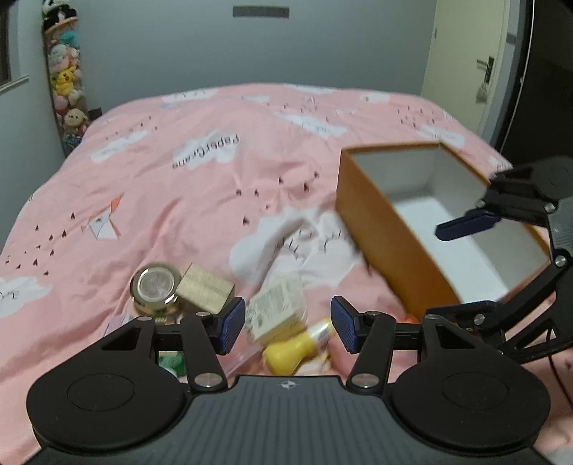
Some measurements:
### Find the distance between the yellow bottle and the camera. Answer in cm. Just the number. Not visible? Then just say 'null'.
25.9

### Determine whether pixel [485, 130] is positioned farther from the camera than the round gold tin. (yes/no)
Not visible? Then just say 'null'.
yes

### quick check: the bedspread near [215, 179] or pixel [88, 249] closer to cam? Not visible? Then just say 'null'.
pixel [88, 249]

